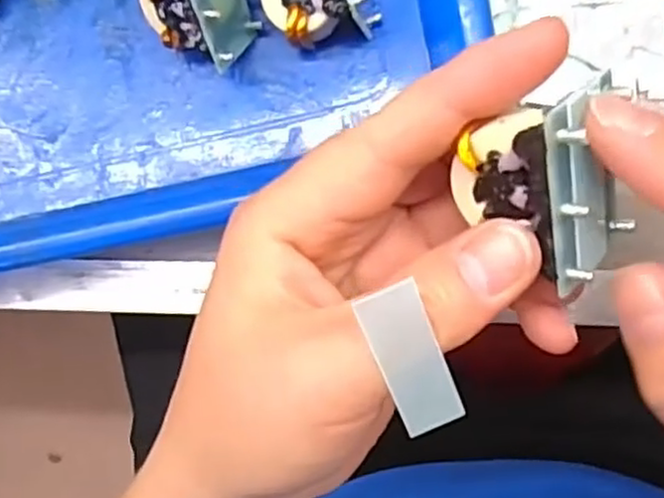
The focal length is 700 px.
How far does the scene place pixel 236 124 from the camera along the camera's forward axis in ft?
0.86

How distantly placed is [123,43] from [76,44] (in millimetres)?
18

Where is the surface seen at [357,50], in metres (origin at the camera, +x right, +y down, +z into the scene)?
(0.009, -0.068, 0.258)

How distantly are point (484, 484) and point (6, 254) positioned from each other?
0.23 metres

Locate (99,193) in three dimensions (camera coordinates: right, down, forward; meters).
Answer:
(-0.087, -0.019, 0.270)

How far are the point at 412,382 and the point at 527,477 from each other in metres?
0.20

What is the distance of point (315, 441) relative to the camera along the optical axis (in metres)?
0.15

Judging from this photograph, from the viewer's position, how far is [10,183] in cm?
27.3

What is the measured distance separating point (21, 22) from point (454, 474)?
0.873 ft

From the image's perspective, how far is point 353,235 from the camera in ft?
0.55

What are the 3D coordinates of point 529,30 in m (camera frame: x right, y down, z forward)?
(0.038, -0.041, 0.142)

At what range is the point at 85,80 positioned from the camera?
0.891 ft

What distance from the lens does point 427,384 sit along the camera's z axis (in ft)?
0.50

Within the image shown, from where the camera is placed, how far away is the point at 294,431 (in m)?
0.15

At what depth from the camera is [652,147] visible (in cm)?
13.1

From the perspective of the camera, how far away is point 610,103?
13.4 cm
